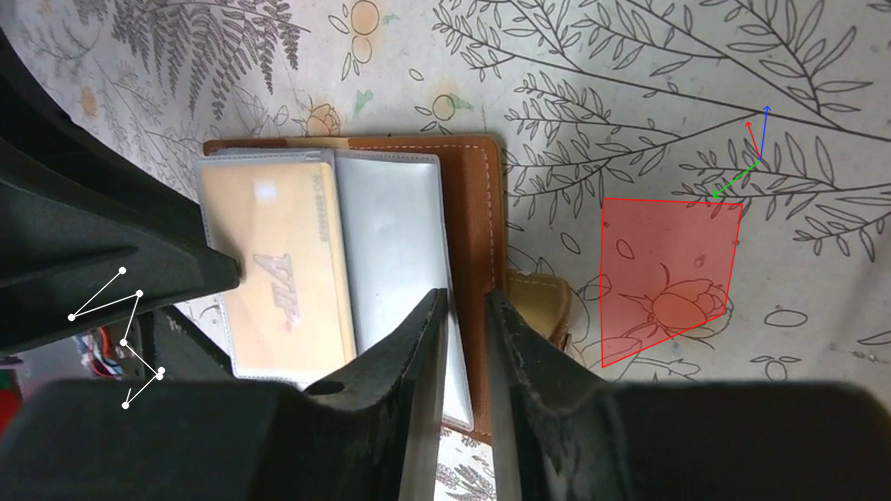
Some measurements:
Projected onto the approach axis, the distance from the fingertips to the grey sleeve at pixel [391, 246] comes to 2 centimeters.
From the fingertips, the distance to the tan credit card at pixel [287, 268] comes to 8 centimeters.
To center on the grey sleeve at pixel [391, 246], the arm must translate left.
